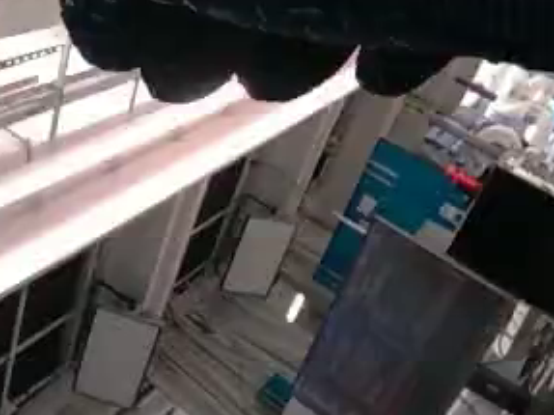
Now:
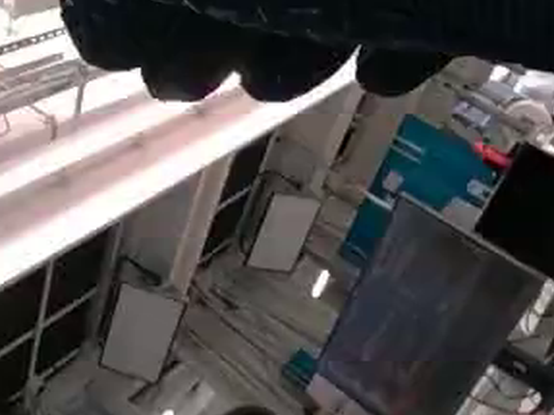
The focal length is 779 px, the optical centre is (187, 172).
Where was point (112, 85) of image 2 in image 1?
[88, 108]
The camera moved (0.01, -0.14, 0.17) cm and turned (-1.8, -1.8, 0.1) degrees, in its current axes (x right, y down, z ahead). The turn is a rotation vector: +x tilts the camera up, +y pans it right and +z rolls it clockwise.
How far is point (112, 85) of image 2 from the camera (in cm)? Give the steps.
Match in image 1: (88, 108)
Lens distortion: small
Without the rotation = (88, 108) rotated by (1.8, 1.8, -0.1) degrees = (112, 84)
Disparity in y = 84 - 85 = -1 px, too small to triangulate
Estimated depth: about 370.0 cm
